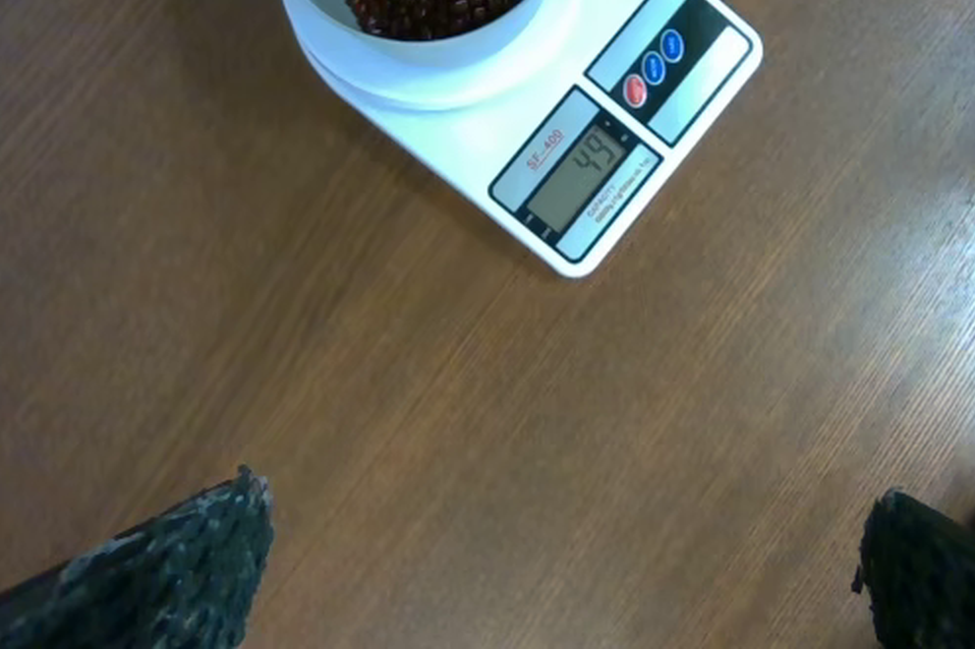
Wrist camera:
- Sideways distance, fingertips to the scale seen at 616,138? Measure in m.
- Right: 0.019 m
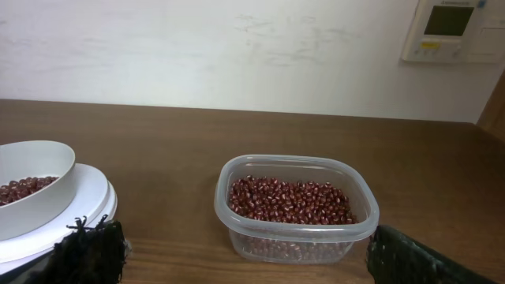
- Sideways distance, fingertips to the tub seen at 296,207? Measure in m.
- Right: 0.051 m
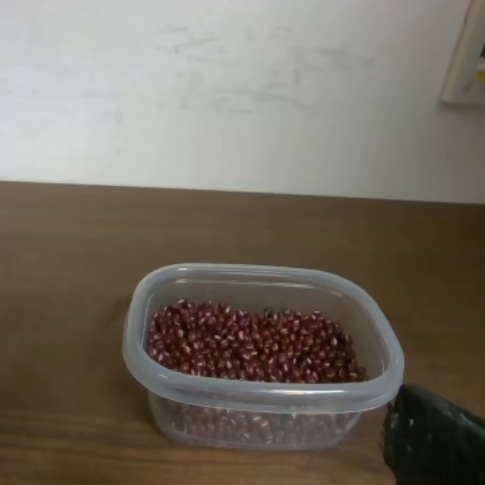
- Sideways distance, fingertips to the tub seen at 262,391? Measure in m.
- Right: 0.039 m
